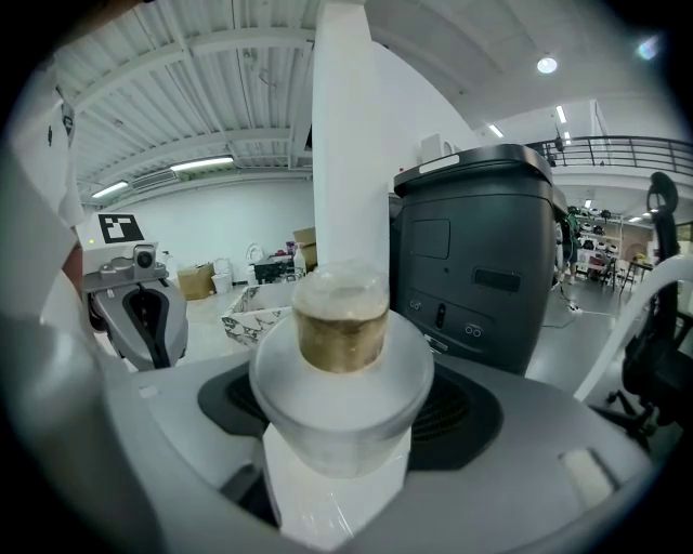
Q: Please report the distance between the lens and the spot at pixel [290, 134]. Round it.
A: 2.0 m
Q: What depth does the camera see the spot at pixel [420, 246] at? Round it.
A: 0.6 m
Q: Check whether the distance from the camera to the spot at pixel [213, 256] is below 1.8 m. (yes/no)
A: No
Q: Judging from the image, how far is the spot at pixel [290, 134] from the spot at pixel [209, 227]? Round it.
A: 3.2 m
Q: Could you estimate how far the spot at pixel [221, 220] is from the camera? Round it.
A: 3.5 m
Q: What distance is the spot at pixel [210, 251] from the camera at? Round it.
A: 3.5 m
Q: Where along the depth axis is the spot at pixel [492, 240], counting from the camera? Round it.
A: 0.3 m
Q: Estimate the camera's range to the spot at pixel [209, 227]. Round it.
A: 3.4 m
